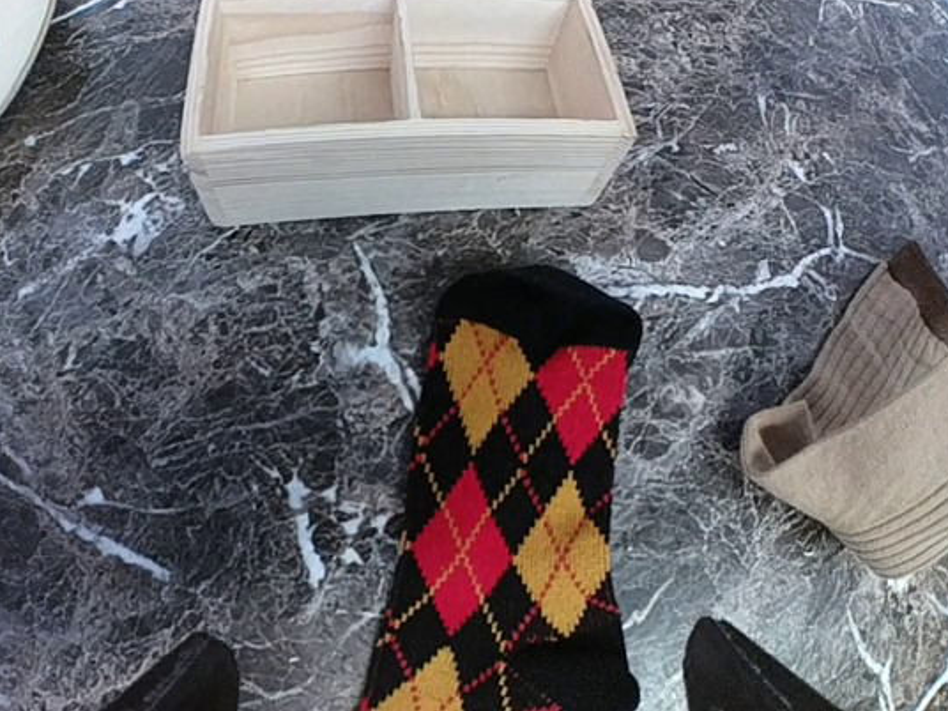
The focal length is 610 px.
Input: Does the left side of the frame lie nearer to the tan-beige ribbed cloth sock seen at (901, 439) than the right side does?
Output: no
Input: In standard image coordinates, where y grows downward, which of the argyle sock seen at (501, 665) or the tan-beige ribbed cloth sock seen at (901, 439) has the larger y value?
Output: the argyle sock
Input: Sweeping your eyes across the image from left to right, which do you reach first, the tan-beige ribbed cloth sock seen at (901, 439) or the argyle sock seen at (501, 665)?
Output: the argyle sock
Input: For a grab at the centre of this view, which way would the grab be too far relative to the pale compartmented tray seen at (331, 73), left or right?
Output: right
